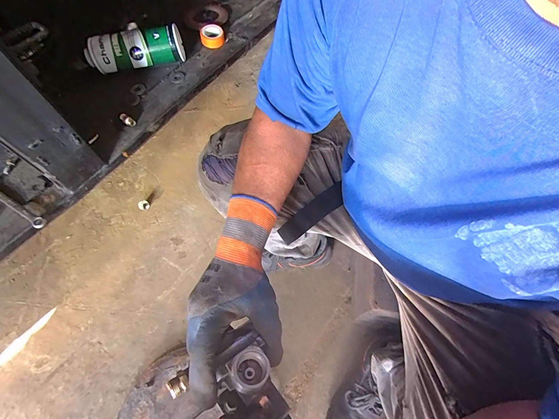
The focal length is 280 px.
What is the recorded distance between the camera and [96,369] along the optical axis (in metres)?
0.659

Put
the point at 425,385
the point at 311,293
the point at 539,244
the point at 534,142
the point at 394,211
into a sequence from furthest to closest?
the point at 311,293
the point at 425,385
the point at 394,211
the point at 539,244
the point at 534,142

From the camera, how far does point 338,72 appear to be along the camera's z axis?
24.6 cm

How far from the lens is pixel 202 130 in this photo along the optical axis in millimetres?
997

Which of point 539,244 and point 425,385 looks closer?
point 539,244

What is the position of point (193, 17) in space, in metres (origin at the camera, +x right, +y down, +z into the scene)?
(-0.194, -0.436, 0.639)

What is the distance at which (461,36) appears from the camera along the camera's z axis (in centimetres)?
16.0

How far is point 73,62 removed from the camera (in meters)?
0.546

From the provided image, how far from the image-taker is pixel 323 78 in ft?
0.905

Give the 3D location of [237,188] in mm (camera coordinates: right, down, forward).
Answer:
(-53, -27, 354)

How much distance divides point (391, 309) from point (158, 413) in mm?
538

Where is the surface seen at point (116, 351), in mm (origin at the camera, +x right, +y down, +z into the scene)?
(-392, 341, 679)

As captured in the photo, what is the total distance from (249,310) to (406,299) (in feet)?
0.828

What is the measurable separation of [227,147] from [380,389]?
0.483 meters

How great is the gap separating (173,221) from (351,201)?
2.060 feet

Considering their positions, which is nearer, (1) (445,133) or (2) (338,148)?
(1) (445,133)

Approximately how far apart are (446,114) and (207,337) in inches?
10.66

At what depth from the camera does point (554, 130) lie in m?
0.142

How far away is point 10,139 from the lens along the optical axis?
32.9 cm

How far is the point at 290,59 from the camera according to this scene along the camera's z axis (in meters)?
0.277

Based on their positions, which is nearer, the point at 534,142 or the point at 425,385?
the point at 534,142

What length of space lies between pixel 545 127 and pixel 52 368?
942 millimetres

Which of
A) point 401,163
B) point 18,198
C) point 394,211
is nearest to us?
point 401,163
